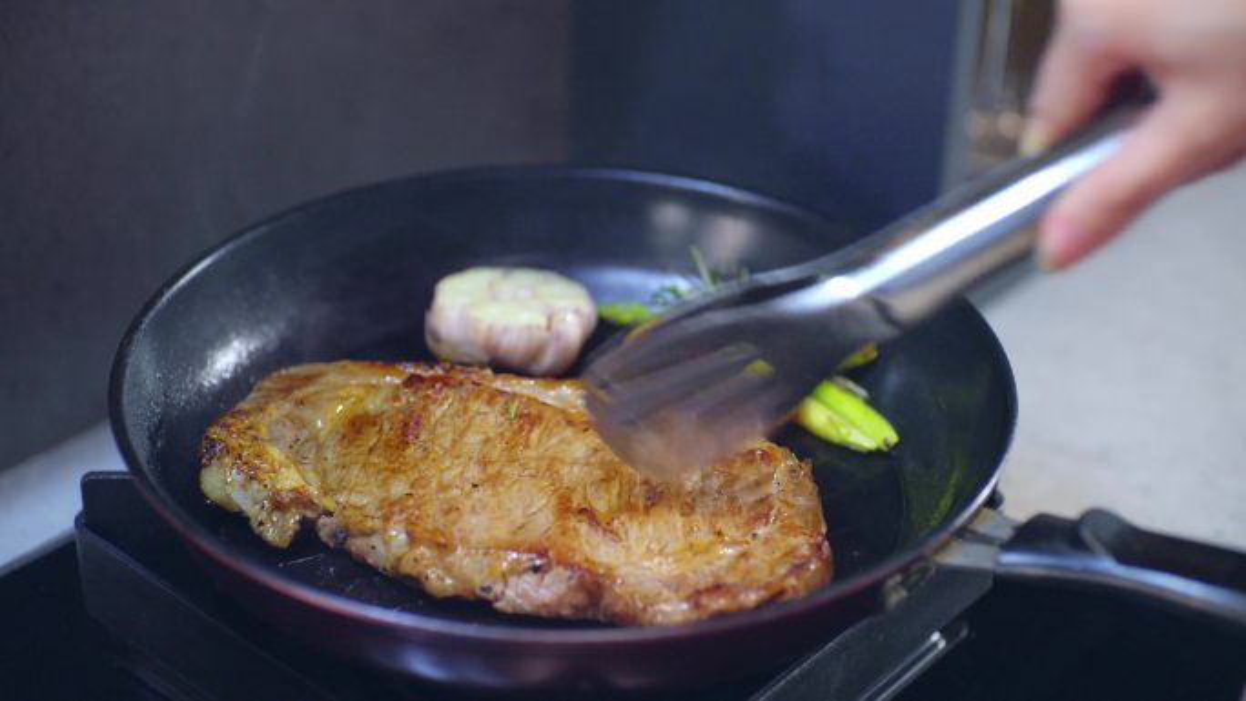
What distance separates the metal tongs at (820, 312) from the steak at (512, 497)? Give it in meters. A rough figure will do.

I'd say 0.11m.

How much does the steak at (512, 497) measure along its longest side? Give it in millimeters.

Probably 190mm.

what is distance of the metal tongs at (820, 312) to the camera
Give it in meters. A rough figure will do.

Around 0.55m.

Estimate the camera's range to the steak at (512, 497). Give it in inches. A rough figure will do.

23in from the camera.

